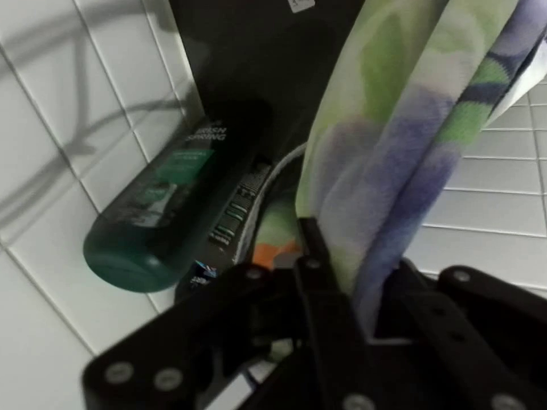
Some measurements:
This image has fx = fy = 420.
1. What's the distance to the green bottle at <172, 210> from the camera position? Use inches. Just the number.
11.8
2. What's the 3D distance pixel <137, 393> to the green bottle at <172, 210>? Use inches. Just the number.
8.9
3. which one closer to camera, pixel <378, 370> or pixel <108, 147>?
pixel <378, 370>
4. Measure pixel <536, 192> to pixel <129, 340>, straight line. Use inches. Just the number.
21.4
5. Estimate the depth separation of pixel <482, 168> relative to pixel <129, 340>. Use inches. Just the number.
18.5
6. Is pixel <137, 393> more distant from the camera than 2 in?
Yes.
